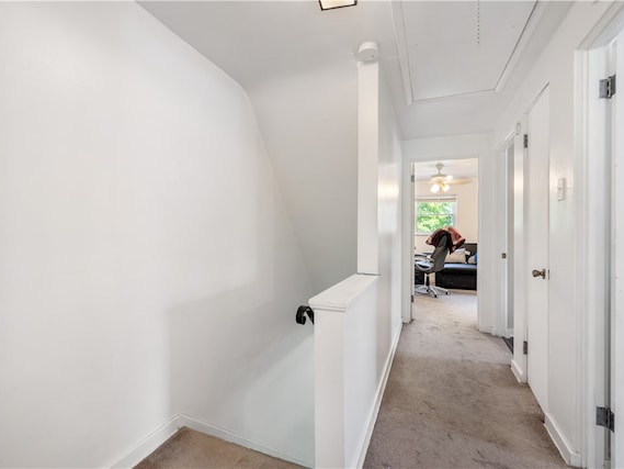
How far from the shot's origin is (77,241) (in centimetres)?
122

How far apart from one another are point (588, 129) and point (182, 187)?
7.07 ft

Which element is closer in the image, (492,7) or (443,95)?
(492,7)

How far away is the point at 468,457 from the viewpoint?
4.70ft

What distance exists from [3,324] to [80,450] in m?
0.66

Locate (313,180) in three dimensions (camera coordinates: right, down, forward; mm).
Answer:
(17, -512, 2587)

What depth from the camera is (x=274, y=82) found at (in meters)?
2.09

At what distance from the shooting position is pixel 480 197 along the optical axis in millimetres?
3166

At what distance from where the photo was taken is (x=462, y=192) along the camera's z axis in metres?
6.80

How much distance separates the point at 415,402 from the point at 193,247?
1.85 m

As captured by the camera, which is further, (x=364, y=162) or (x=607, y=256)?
(x=364, y=162)

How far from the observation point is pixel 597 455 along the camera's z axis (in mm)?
1250

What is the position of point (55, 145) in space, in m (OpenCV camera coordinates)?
(-1.05, -0.37, 1.16)

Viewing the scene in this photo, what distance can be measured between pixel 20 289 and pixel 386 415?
200 cm

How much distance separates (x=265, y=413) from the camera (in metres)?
2.53

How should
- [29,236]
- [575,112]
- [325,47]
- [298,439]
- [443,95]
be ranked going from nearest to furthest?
[29,236] → [575,112] → [325,47] → [443,95] → [298,439]

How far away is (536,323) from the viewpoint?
71.7 inches

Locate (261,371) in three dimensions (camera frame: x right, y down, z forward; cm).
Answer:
(-45, 124, 250)

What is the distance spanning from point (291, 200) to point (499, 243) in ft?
7.74

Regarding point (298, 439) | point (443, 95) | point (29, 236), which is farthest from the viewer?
point (298, 439)

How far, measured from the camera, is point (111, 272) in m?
1.34

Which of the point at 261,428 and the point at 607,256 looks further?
the point at 261,428

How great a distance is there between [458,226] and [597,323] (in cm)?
613
